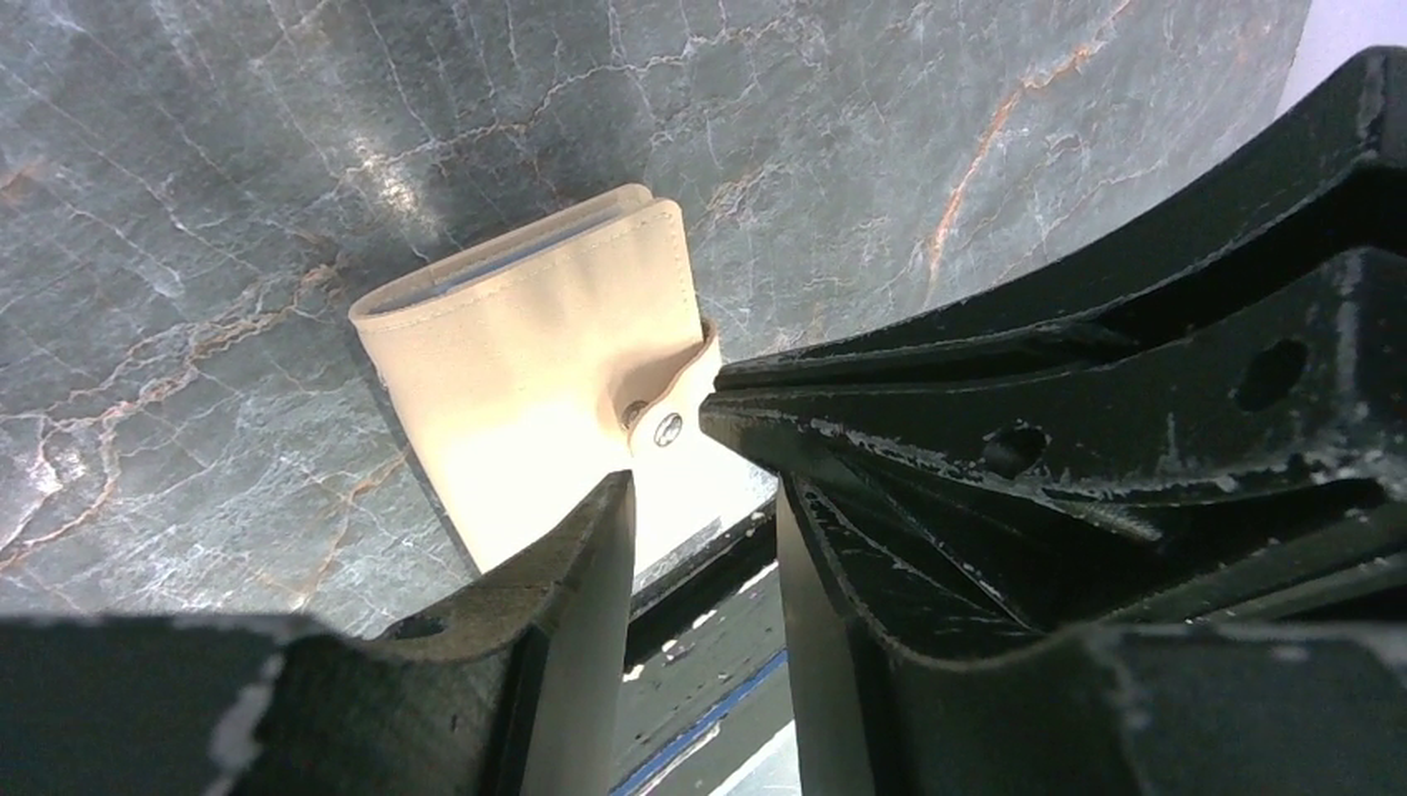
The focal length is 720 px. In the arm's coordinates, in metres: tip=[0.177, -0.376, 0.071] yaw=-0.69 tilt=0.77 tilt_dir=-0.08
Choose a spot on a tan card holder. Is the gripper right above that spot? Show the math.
Tan card holder: at (540, 340)
Spot straight below the gripper: (597, 411)
Error right in the picture ≈ -0.013 m
Error up in the picture ≈ 0.023 m
Picture right, in the arm's axes = (cos(yaw), sin(yaw)) = (cos(-0.69), sin(-0.69)) = (0.771, -0.637)
Picture up, in the arm's axes = (-sin(yaw), cos(yaw)) = (0.637, 0.771)
Move = error right × picture right + error up × picture up = -0.013 × (0.771, -0.637) + 0.023 × (0.637, 0.771) = (0.005, 0.026) m
Goal = tip + move = (0.177, -0.376) + (0.005, 0.026) = (0.182, -0.350) m
Length of the move = √(0.005² + 0.026²) = 0.026 m
Lined up (within 0.02 m)? 0.026 ≥ 0.02, so no
